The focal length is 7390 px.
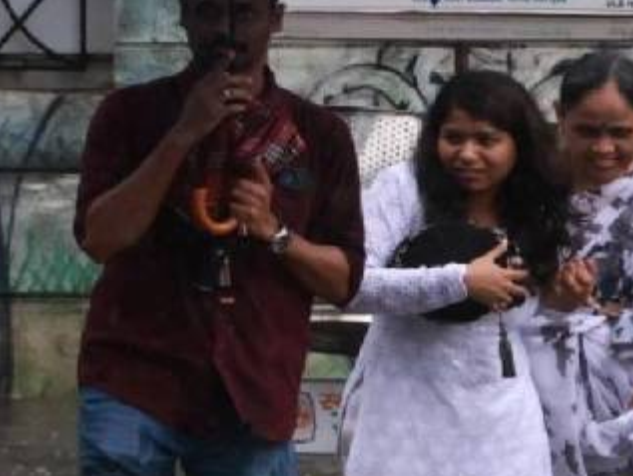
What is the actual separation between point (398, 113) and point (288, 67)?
2.16m

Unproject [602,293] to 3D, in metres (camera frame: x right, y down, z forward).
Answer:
(0.69, 0.13, 17.77)

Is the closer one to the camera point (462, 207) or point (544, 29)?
point (462, 207)

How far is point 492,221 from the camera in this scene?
1709 cm

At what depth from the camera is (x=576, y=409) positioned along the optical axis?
17.7 m

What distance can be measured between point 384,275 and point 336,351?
6.40 metres

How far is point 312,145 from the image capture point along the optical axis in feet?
51.8

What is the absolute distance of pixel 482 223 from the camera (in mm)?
17027

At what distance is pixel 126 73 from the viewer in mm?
29450

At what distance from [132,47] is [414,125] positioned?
573 cm

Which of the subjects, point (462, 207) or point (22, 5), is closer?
point (462, 207)

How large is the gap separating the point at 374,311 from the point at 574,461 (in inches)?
57.2

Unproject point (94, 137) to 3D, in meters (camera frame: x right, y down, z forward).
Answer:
(-0.46, -0.21, 15.45)

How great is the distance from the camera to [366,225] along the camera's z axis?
1694cm

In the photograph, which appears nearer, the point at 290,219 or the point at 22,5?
the point at 290,219

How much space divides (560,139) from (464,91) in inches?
37.0

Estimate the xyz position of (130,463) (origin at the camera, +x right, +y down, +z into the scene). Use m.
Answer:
(-0.39, 0.47, 15.43)

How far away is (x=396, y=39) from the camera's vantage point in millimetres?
26582

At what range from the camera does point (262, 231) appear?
1532 centimetres

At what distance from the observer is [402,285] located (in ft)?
53.6

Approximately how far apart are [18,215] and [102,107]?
13861 mm
